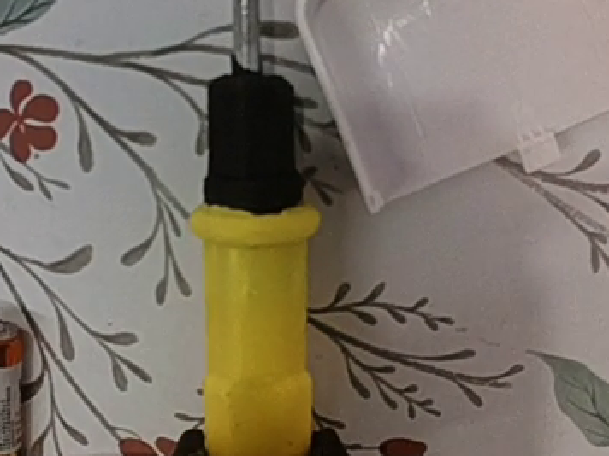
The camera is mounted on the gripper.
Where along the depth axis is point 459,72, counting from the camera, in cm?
Approximately 8.7 cm.
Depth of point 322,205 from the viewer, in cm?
It's roughly 9.5 cm from the lens.
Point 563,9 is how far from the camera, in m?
Maybe 0.083 m.
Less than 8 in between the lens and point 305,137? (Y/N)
Y.
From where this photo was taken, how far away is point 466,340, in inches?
The camera is 3.8 in from point 466,340.
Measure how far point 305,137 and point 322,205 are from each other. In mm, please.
The distance is about 11 mm.
